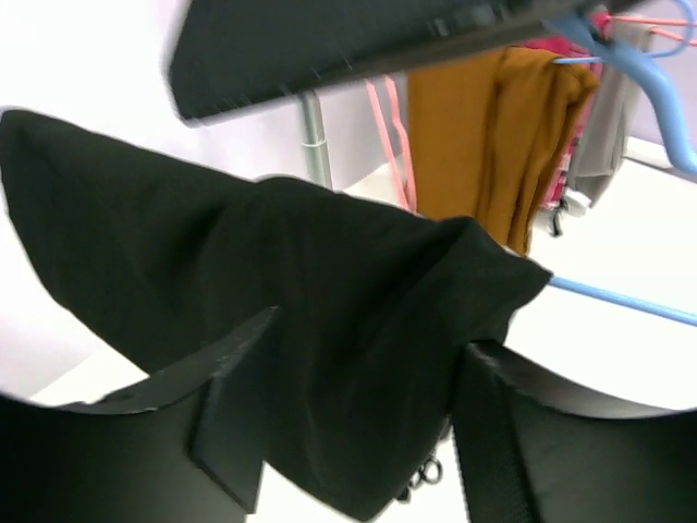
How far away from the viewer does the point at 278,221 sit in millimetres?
159

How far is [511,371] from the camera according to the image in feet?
0.290

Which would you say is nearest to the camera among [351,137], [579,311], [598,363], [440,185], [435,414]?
[435,414]

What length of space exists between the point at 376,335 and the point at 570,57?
37.7 cm

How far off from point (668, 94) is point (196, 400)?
101 mm

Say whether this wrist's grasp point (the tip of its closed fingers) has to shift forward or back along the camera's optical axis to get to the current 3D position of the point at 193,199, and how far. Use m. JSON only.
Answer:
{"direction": "forward", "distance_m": 0.033}

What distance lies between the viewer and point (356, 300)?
0.137 metres

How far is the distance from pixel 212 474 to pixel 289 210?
0.097 metres

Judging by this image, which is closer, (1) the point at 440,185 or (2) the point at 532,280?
(2) the point at 532,280

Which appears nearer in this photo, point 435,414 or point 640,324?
point 435,414

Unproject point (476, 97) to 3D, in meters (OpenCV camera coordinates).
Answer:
(0.136, -0.183, 0.472)

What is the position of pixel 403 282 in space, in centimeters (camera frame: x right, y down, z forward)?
(1.5, 0.6, 13.3)

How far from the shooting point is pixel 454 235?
0.130 meters

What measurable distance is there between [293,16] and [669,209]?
73.8 centimetres

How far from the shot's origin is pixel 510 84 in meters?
0.430

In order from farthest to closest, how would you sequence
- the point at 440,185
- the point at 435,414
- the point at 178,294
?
the point at 440,185, the point at 178,294, the point at 435,414

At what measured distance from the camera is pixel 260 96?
3.18 inches

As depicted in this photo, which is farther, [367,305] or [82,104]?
[82,104]

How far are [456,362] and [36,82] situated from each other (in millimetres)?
482

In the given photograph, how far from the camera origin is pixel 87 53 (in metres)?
0.419

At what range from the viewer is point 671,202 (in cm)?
64.0

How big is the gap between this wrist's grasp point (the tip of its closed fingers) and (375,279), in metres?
0.021

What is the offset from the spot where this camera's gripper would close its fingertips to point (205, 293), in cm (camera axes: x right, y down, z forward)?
(-6.6, -0.5, 3.7)

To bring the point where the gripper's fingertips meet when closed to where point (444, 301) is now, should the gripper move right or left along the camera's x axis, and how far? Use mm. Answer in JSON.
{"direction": "right", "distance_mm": 25}

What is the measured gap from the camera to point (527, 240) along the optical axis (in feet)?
1.871

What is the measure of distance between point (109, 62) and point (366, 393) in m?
0.465

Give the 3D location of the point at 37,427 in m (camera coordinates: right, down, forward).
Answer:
(-0.033, 0.017, 0.043)
